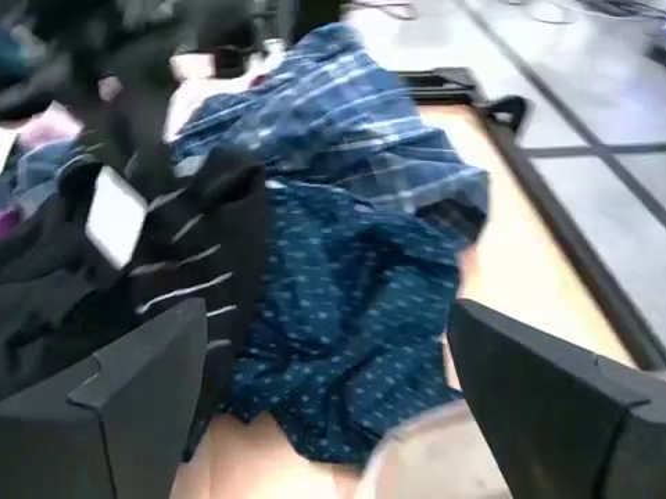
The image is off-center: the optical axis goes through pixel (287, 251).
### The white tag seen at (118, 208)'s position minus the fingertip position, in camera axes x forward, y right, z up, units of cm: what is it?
17.4, -11.6, 4.4

